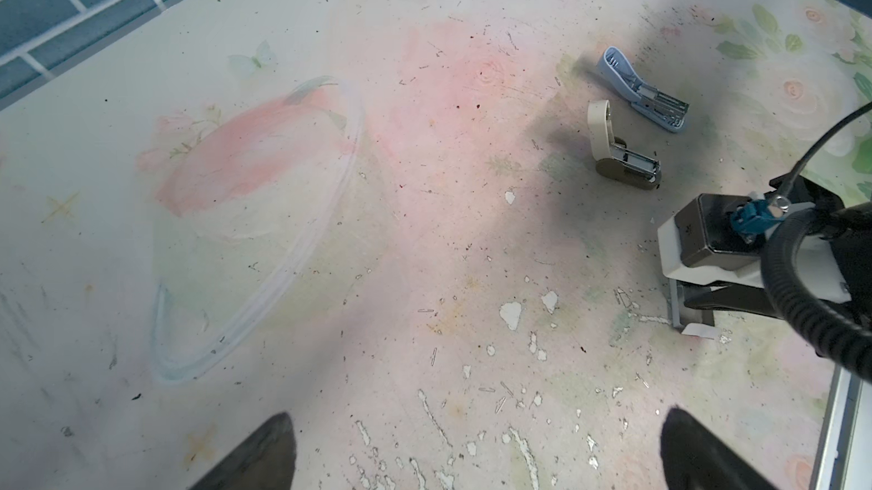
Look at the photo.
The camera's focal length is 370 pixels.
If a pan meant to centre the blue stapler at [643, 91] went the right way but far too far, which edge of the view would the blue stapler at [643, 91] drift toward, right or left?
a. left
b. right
a. left
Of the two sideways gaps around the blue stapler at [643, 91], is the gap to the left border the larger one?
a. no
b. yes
b. yes
